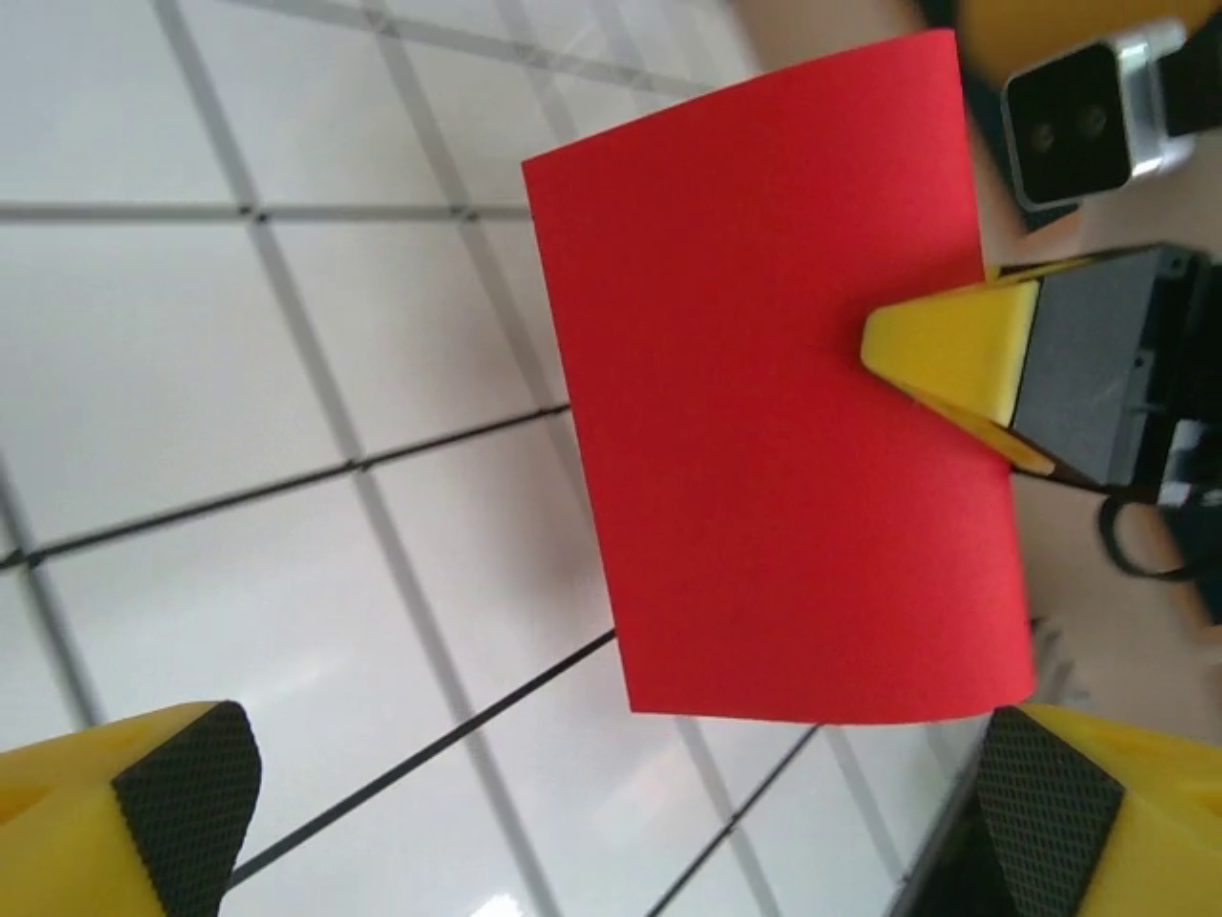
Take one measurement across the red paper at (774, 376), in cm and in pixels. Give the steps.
Real size: about 18.2 cm
Endpoints: (737, 86), (820, 721)
Size in the image = sqrt((820 - 737)^2 + (721 - 86)^2) = 640 px
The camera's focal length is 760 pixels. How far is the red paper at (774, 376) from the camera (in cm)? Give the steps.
Depth = focal length * real size / size in the image = 760 * 18.2 / 640 = 21.6 cm
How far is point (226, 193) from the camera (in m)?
0.269
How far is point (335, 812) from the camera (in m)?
0.225
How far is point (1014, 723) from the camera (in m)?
0.086
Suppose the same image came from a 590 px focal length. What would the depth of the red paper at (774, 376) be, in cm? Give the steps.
Depth = focal length * real size / size in the image = 590 * 18.2 / 640 = 16.8 cm
